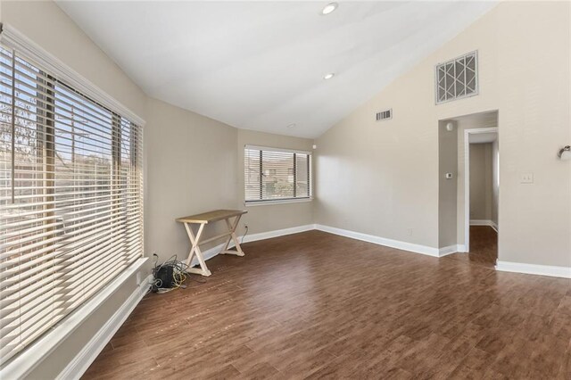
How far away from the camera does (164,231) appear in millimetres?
3396

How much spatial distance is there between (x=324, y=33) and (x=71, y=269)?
10.6 feet

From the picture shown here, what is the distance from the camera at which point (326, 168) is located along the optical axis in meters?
6.23

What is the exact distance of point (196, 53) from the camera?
8.42 ft

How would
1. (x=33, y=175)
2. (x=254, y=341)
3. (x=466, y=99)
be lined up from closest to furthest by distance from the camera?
(x=33, y=175) < (x=254, y=341) < (x=466, y=99)

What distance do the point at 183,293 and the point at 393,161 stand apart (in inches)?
160

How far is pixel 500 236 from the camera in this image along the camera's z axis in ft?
12.0

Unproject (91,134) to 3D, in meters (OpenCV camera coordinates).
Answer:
(-1.49, -0.43, 1.99)

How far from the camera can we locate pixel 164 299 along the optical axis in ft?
9.25

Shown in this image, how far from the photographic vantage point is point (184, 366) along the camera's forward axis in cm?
180

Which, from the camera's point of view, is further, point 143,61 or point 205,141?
point 205,141

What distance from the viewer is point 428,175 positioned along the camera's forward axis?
14.1 ft

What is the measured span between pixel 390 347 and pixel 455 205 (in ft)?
11.2

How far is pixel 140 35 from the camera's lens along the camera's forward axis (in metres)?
2.09

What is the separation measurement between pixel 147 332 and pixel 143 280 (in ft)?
2.83

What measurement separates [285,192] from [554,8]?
4.97 metres

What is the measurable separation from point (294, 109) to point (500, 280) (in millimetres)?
3985

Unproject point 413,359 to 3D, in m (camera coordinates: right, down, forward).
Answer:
(0.91, 1.21, 1.83)

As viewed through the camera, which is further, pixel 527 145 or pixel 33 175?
pixel 527 145

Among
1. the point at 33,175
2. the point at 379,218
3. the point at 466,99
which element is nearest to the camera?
the point at 33,175

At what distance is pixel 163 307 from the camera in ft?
8.68

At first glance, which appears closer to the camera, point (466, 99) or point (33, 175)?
point (33, 175)

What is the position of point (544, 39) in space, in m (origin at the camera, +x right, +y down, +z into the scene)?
(3.25, -1.88, 3.23)
